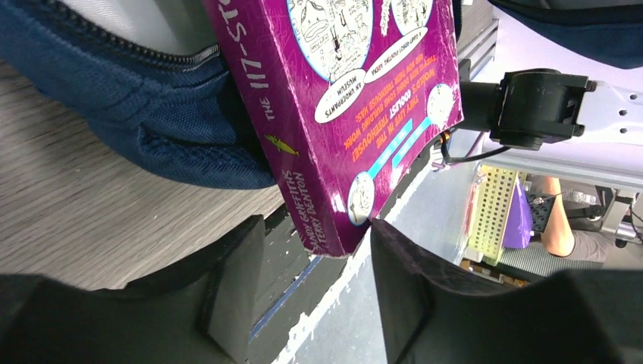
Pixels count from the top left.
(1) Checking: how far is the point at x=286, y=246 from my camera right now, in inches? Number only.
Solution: 9.5
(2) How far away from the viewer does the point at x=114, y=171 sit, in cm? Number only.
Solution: 13.4
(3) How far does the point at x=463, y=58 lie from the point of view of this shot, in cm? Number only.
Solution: 49.6
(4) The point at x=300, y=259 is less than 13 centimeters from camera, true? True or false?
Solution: false
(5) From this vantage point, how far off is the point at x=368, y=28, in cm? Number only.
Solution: 12.5
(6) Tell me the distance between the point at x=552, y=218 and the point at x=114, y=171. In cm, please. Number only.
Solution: 106.0
